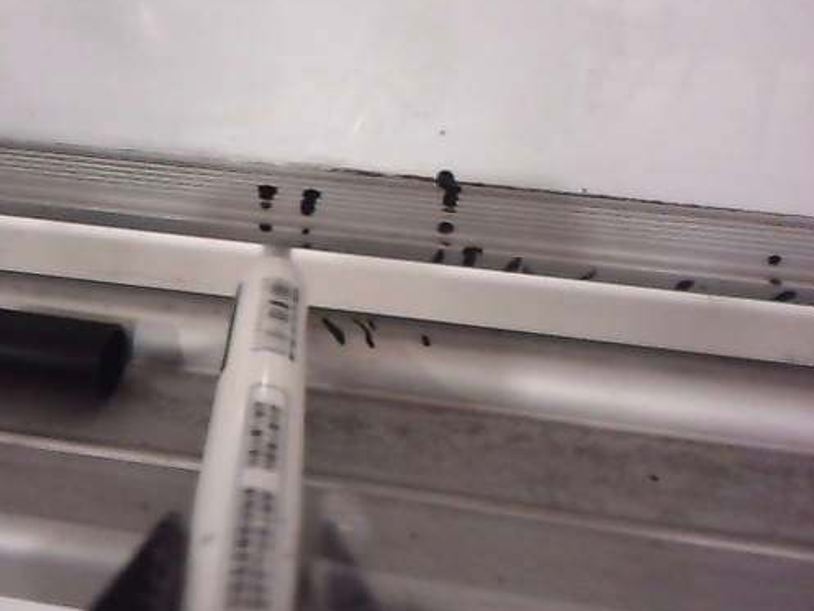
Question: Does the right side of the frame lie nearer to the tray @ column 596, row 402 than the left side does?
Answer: yes

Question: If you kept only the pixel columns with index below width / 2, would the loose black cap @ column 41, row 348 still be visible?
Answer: yes

